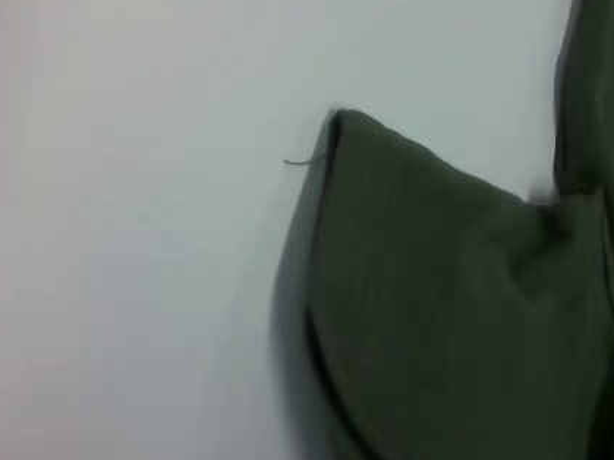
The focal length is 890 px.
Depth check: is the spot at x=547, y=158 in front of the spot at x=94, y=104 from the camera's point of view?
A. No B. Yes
A
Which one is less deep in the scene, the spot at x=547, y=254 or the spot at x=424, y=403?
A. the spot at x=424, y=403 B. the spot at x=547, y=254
A
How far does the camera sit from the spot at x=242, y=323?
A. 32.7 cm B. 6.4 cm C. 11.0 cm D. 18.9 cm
D
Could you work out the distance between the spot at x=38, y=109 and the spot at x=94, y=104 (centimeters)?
1.2 cm
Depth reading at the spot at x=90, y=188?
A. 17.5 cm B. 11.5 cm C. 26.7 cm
A
